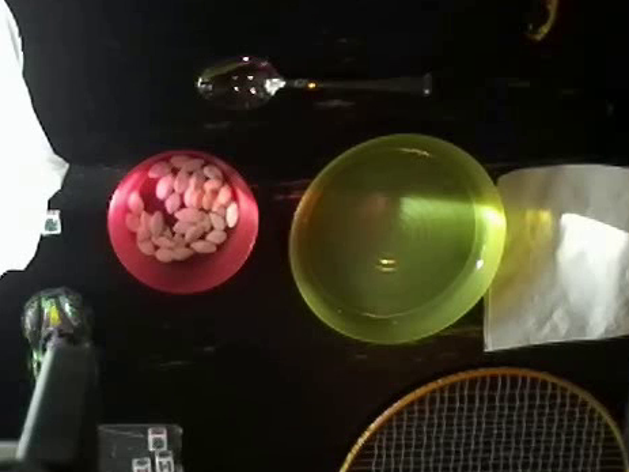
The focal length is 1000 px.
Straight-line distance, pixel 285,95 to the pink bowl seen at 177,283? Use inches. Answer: ~7.1 inches.
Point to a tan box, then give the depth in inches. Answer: I don't see any tan box in this image.
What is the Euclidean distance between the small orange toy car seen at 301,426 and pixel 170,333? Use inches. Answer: I don't see the small orange toy car anywhere in the frame.
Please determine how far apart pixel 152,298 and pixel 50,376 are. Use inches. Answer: ~28.6 inches.
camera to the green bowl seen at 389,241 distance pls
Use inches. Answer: ~34.4 inches.
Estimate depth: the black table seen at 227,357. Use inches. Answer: ~34.9 inches.
